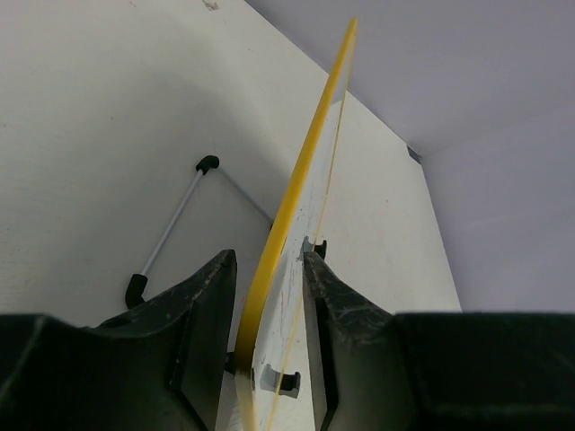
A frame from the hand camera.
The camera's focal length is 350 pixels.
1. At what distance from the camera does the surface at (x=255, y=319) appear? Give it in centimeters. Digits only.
10.5
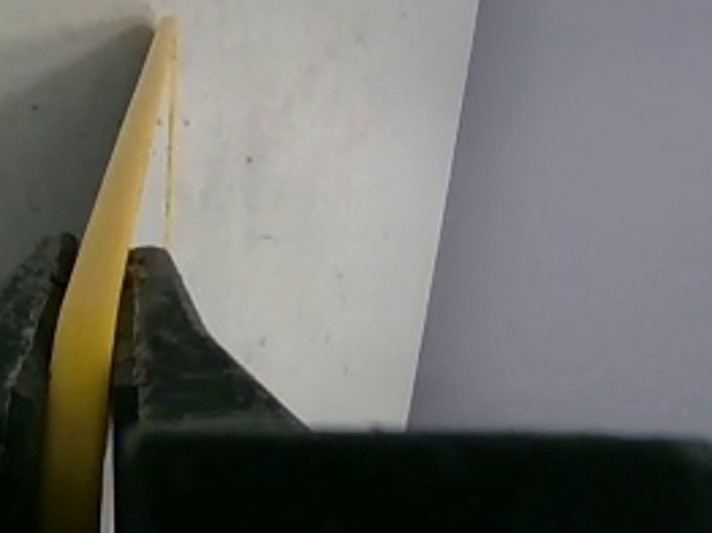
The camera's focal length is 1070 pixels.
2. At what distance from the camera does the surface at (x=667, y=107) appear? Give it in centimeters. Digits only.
84.0
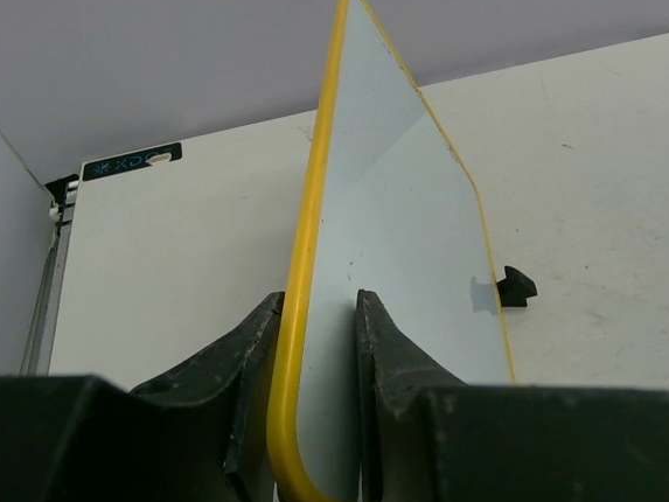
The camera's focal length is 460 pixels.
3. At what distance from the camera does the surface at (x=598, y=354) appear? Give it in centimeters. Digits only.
31.6
